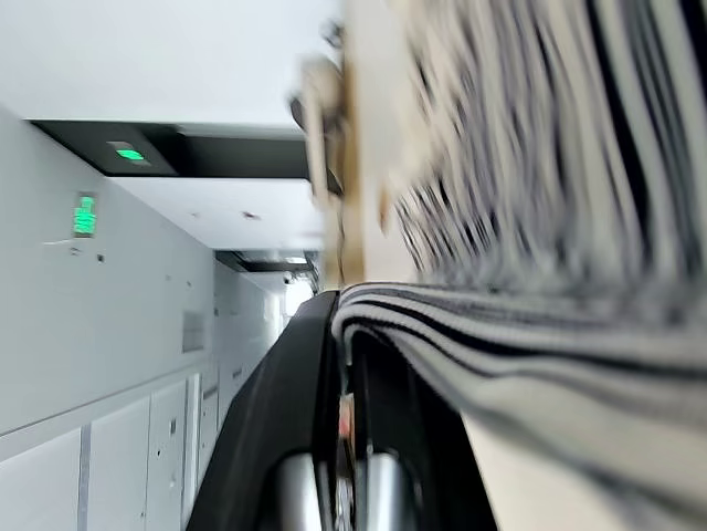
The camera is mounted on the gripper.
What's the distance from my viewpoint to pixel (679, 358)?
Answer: ~2.8 inches
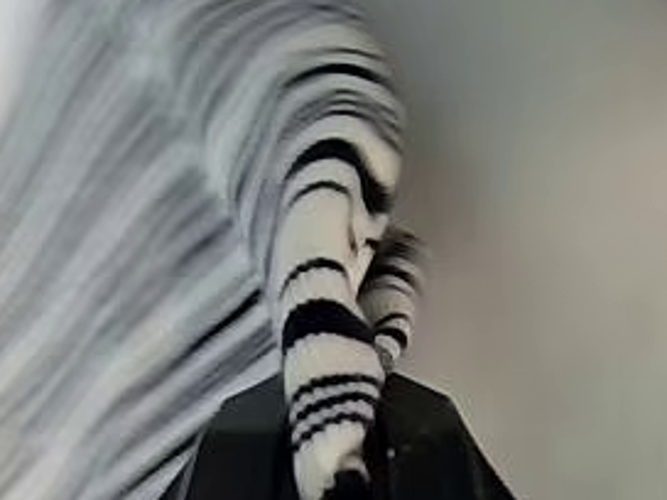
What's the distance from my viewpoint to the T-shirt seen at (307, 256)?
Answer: ~3.4 inches
